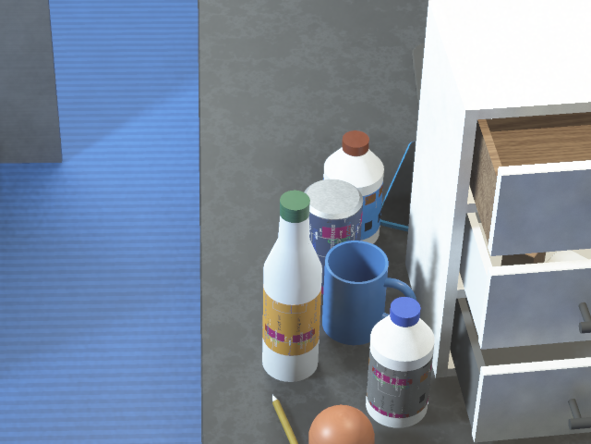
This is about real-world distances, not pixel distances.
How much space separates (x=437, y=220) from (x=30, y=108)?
135.4 cm

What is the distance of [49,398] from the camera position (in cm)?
267.0

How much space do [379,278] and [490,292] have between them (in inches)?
8.10

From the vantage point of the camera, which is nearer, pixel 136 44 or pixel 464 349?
pixel 464 349

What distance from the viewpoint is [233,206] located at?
2.068 meters

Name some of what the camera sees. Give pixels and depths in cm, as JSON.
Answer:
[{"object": "bottle", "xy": [292, 295], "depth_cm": 177.5}]

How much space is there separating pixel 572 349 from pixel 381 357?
248 mm

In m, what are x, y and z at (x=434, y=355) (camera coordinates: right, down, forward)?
(0.149, 0.143, 1.867)

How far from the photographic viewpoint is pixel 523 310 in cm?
169.2

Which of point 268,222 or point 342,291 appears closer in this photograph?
point 342,291

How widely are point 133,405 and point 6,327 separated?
266mm

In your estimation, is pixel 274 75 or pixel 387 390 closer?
pixel 387 390

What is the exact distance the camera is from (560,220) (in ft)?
5.348

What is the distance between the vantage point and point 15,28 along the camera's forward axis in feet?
9.458

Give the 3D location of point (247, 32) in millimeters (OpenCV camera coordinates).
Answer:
(-63, -252, 2328)

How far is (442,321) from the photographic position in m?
1.813

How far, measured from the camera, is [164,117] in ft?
10.447

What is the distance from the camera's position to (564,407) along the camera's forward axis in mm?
1768
